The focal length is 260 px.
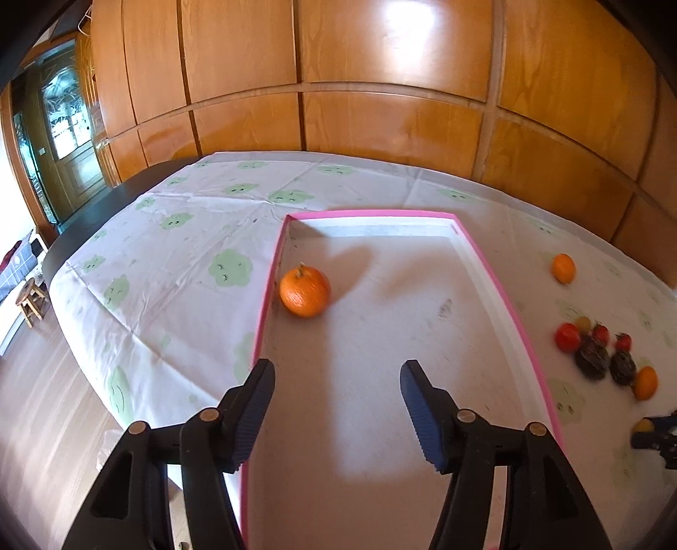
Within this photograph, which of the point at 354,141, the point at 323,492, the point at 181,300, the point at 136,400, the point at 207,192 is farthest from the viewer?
the point at 354,141

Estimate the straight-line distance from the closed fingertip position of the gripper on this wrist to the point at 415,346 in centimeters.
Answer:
8.2

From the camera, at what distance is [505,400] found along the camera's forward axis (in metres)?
0.15

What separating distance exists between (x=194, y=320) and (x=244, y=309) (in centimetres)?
4.9

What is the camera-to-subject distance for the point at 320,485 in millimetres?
122

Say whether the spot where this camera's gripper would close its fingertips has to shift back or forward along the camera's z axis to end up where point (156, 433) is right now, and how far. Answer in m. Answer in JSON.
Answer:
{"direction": "back", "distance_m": 0.070}

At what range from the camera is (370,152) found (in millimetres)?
486

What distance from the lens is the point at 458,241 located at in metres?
0.26

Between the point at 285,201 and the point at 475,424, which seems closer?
the point at 475,424

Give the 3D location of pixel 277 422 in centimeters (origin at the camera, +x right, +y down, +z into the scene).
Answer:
(-3.8, 8.2, 15.0)

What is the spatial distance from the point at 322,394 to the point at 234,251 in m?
0.19

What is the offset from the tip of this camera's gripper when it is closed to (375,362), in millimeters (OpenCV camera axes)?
(28, 13, 48)

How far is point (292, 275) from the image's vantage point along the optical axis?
19.0cm

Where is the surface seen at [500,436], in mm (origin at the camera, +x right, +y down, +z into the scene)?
(53, 46, 62)

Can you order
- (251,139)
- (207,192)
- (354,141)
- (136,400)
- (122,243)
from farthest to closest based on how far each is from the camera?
(251,139)
(354,141)
(207,192)
(122,243)
(136,400)

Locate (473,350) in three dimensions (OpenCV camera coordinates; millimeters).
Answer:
(108, 44, 181)

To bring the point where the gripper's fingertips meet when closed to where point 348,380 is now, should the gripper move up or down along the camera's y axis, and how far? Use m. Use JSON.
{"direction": "down", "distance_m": 0.024}

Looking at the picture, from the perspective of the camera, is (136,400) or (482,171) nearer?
(136,400)

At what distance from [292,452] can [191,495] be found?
11.2 cm

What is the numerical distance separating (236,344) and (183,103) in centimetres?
78.9

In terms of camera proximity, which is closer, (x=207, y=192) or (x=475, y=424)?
(x=475, y=424)

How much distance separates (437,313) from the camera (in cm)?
20.7

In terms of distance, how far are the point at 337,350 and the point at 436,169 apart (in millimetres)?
449

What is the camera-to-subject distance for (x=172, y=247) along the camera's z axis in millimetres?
290

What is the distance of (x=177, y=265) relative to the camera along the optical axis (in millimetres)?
263

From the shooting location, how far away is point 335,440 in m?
0.14

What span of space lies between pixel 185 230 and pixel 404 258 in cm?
29.5
